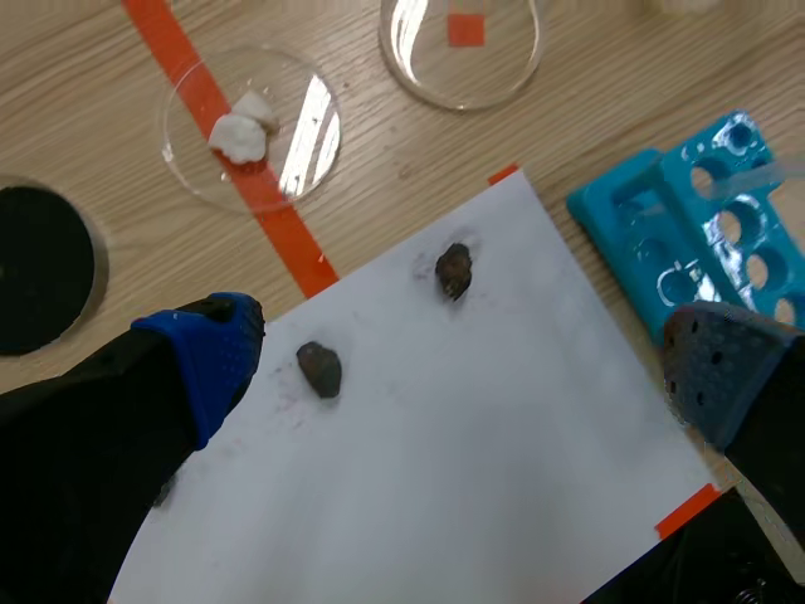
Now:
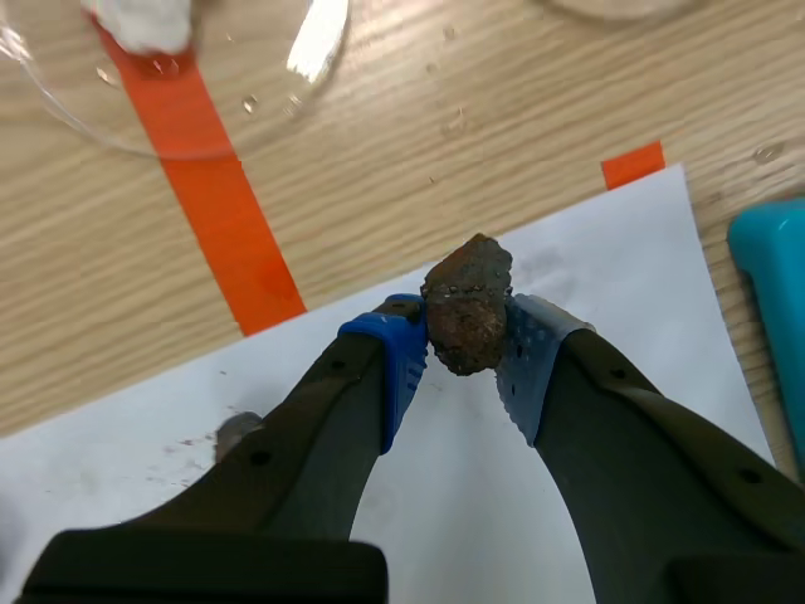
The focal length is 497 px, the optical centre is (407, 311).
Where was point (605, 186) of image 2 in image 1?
[487, 188]
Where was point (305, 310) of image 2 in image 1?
[338, 279]
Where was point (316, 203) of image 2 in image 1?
[338, 223]
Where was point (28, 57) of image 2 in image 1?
[184, 175]
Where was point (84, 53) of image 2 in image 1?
[213, 169]
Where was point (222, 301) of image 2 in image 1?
[293, 283]
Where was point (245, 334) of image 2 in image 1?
[307, 297]
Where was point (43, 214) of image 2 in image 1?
[195, 251]
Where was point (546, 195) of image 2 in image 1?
[460, 200]
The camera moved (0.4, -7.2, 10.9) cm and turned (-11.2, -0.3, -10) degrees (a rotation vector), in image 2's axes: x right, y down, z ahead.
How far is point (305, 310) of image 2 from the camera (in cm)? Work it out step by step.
In image 1: (338, 279)
Lens distortion: small
Without the rotation = (338, 279) rotated by (11.2, 0.3, 10) degrees = (354, 168)
Shift in y = 168 − 310 = -142 px
Pixels from centre = 168 − 311 = -143 px
Depth = (focal length × move down − pixels from centre × move ahead) / shift = (497 × (-7.2) − (-143) × 10.9) / (-142) = (-3578.4 − (-1558.7)) / (-142) = -2019.7 / (-142) = 14.2 cm
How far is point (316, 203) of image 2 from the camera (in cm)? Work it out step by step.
In image 1: (338, 223)
Lens distortion: small
Without the rotation = (338, 223) rotated by (11.2, 0.3, 10) degrees = (363, 107)
Shift in y = 107 − 203 = -96 px
Pixels from centre = 107 − 311 = -204 px
Depth = (focal length × move down − pixels from centre × move ahead) / shift = (497 × (-7.2) − (-204) × 10.9) / (-96) = (-3578.4 − (-2223.6)) / (-96) = -1354.8 / (-96) = 14.1 cm
